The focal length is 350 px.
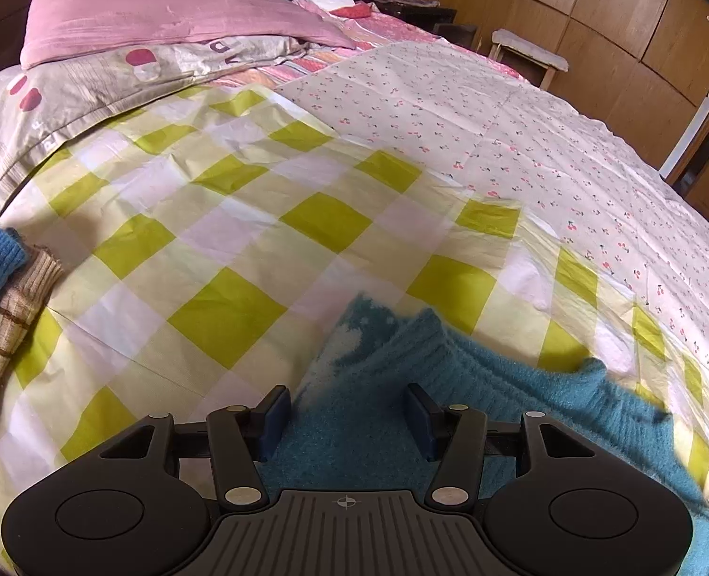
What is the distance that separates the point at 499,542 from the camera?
42mm

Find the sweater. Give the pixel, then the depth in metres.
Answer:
[488,387], 0.159 metres

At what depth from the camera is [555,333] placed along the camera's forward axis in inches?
9.72

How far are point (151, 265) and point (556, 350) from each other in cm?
30.7

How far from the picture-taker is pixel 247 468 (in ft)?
0.21

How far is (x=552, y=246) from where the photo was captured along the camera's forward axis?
31.5 centimetres

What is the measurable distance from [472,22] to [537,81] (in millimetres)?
538

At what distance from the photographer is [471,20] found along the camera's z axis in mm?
1455

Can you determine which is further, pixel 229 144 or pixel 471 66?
pixel 471 66

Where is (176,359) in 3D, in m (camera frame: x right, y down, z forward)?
(-0.103, 0.041, 0.183)

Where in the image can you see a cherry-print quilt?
[536, 137]

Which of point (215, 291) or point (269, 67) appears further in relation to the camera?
point (269, 67)

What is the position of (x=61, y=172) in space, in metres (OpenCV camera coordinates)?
(-0.307, -0.129, 0.262)

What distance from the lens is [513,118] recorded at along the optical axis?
0.53 m

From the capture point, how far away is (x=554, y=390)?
7.68 inches

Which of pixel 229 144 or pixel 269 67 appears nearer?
pixel 229 144

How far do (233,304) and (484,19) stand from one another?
206.1cm

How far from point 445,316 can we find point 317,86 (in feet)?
1.38

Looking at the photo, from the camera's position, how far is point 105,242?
0.752 feet
